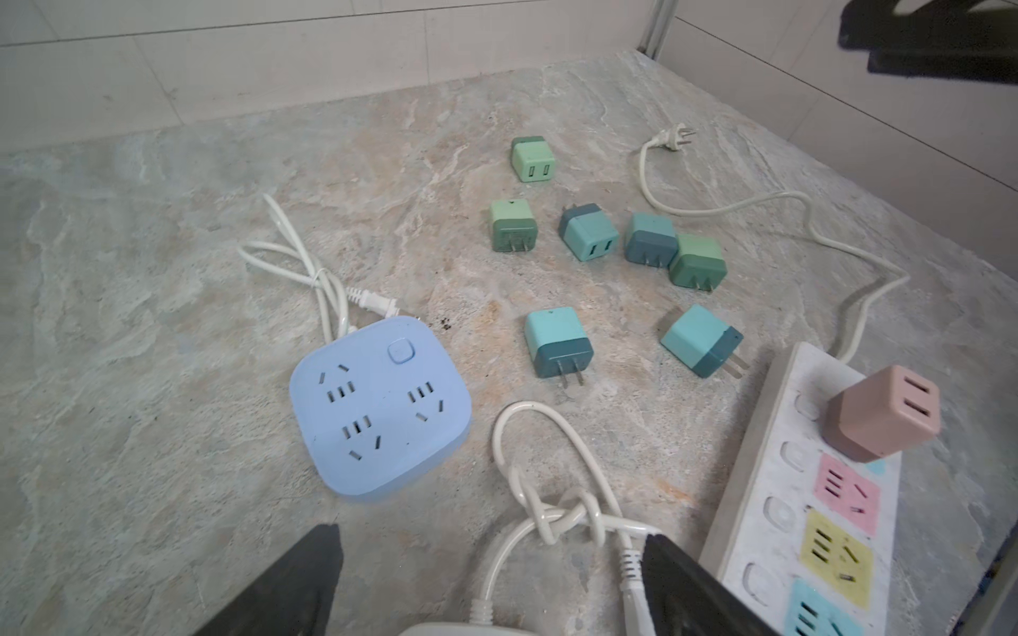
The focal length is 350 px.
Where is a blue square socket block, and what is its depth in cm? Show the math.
Pixel: (379, 412)
Endpoints: (345, 336), (415, 475)
Apparent span = sqrt((415 - 345)**2 + (475 - 336)**2) = 156 px
Physical span ~ 9.8 cm
Depth = focal length * physical span / apparent span = 350 * 9.8 / 156 = 22.0 cm
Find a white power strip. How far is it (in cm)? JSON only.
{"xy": [760, 484], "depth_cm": 21.5}
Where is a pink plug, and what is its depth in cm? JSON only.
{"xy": [882, 422], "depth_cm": 20.3}
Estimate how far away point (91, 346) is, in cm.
25.9
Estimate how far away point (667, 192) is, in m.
0.430
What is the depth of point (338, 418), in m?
0.213
